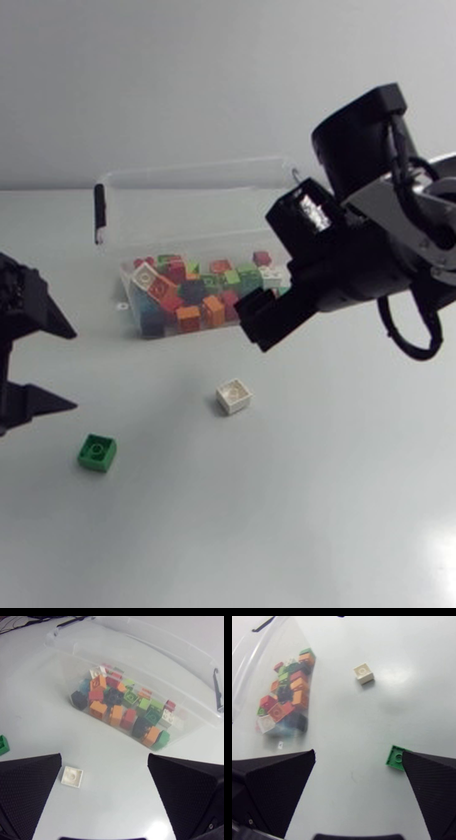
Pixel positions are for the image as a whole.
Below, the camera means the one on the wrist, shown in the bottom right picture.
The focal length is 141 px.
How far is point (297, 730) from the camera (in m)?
0.26
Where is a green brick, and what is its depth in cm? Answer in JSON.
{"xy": [396, 757], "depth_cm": 19.8}
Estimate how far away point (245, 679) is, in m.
0.12
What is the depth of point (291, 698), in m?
0.24
